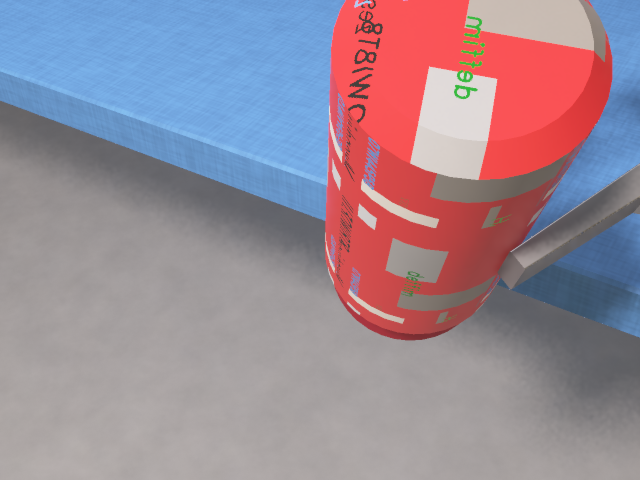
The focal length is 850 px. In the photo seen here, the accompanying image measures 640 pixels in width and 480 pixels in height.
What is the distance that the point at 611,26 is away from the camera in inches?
23.17

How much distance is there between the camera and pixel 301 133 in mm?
500

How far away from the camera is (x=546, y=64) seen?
0.600 feet

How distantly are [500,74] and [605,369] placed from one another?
113.7cm

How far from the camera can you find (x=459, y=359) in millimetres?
1255

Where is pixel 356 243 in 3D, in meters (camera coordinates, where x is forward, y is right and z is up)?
(0.242, 0.010, -0.001)

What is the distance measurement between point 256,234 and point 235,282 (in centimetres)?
12.5

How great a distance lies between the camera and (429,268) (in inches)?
9.12

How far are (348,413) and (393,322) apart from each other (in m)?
0.927

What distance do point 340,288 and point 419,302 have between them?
4.0 cm

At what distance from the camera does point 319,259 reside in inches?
56.40

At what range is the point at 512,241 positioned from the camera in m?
0.227

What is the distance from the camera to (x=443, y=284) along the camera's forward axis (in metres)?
0.244

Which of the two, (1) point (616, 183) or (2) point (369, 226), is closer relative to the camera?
(2) point (369, 226)

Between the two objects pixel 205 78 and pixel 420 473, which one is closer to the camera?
pixel 205 78

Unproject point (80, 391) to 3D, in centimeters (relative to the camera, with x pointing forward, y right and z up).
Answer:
(123.2, -34.9, -22.1)

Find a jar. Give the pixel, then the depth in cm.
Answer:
(449,146), 17.7 cm

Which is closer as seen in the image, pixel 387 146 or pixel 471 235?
pixel 387 146
